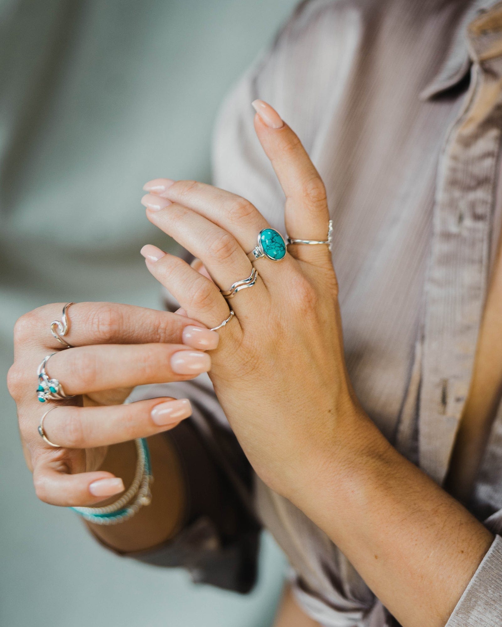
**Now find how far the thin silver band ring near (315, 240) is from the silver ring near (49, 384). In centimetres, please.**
approximately 13.0 centimeters

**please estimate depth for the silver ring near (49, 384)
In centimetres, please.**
approximately 21.9 centimeters

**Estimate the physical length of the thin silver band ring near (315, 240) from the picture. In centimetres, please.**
approximately 2.1 centimeters

